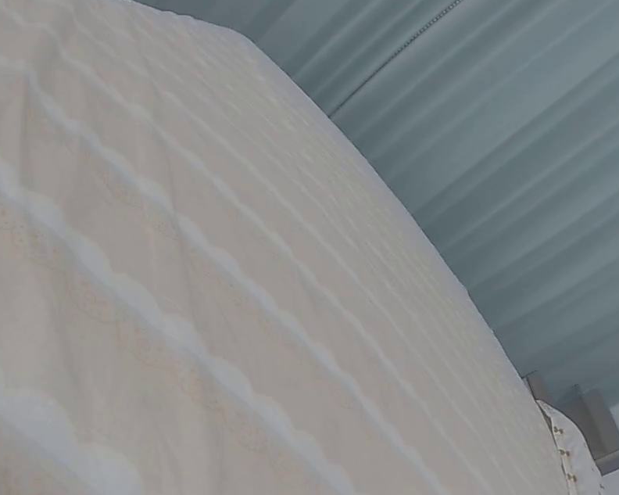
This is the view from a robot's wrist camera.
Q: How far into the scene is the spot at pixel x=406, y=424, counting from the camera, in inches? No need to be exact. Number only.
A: 12
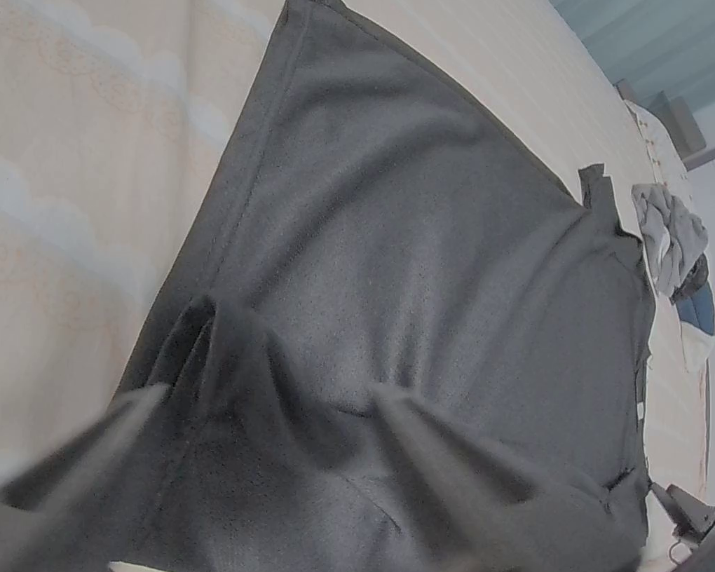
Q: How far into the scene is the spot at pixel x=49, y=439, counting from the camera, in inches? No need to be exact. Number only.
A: 3
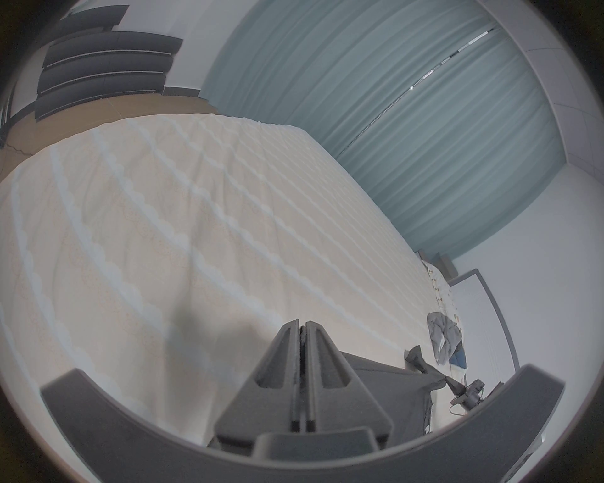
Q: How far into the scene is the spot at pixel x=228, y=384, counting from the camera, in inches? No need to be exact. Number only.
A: 4
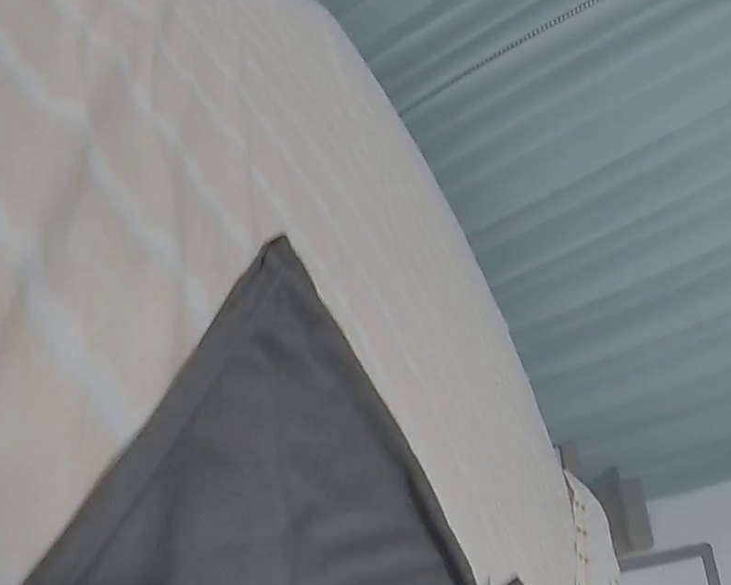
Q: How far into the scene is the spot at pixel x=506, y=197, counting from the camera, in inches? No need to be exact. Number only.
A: 61
